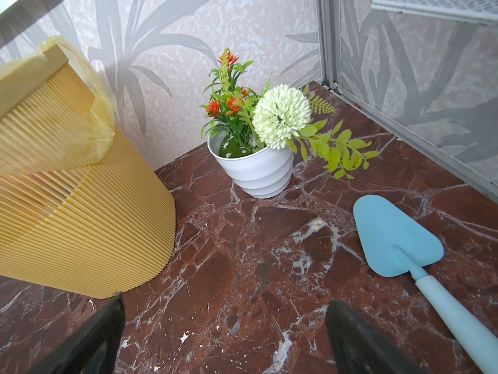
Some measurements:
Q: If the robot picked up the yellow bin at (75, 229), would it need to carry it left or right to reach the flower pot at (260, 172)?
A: Right.
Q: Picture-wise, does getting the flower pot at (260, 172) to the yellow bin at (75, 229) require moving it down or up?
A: Down.
